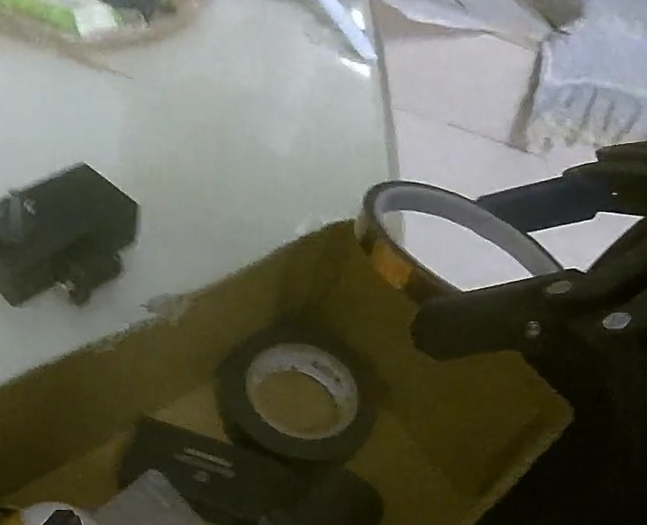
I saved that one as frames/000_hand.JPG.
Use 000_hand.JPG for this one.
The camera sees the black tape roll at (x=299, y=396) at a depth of 31.2 centimeters.
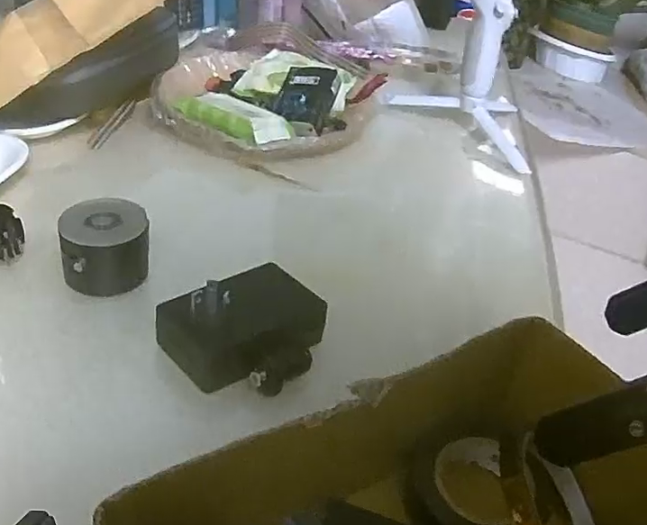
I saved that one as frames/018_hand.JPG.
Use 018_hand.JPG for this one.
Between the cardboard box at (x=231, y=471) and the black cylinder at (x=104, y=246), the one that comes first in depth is the cardboard box.
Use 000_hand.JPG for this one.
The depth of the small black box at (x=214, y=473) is 26.2 centimeters.
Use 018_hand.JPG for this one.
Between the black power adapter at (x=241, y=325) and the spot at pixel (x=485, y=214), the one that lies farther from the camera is the spot at pixel (x=485, y=214).
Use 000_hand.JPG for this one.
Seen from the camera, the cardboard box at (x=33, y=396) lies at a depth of 21.3 centimeters.
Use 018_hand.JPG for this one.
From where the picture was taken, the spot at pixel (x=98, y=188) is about 52.2 centimeters away.
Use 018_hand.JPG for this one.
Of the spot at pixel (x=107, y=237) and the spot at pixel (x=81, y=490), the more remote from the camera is the spot at pixel (x=107, y=237).
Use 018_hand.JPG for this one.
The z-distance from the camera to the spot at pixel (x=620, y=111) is 153.2 centimeters.
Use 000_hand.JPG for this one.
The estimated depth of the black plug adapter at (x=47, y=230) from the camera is 32.4 centimeters.
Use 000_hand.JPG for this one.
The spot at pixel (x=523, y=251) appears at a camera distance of 25.9 centimeters.
